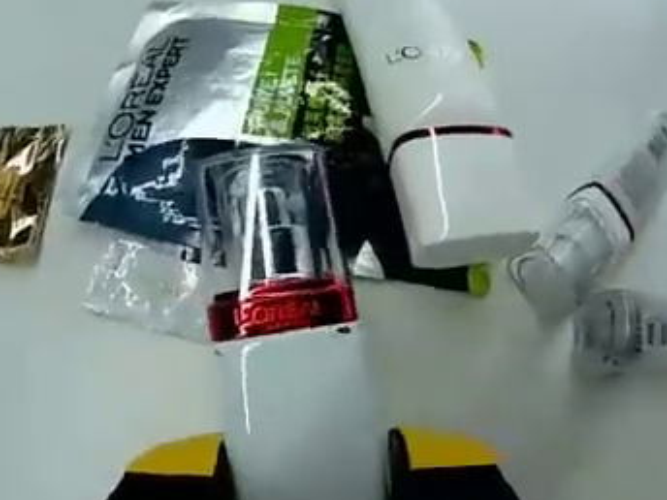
How far away does the sachets seen at (222,103) sit from the point where this was shot?
(A) 0.249 metres
(B) 0.426 metres
(C) 0.145 metres
(D) 0.732 metres
-> C
How much is the distance from the white pump bottle seen at (295,404) to the sachets seen at (222,103)?
(A) 0.112 metres
(B) 0.054 metres
-> A
Answer this for the image: the point at (103,225) closer to the camera than the white pump bottle seen at (295,404)?
(A) Yes
(B) No
-> B
So how far away from us is the point at (369,4) in this picture?
(A) 0.143 metres
(B) 0.204 metres
-> A
